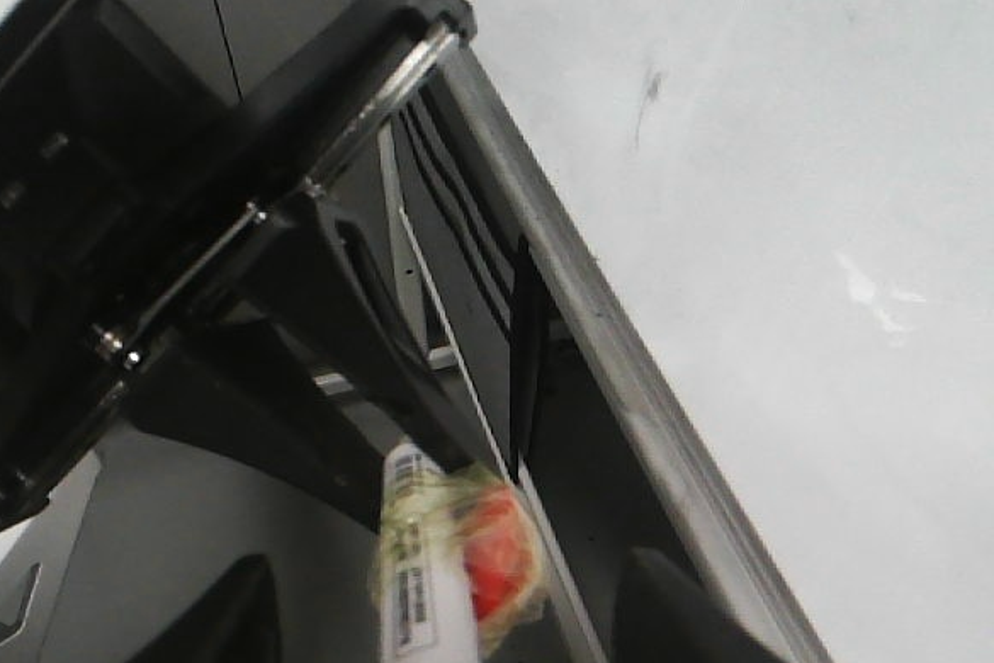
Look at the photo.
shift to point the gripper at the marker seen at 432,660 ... 0.4 centimeters left; 0.0 centimeters down.
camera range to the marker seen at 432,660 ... 10.8 centimeters.
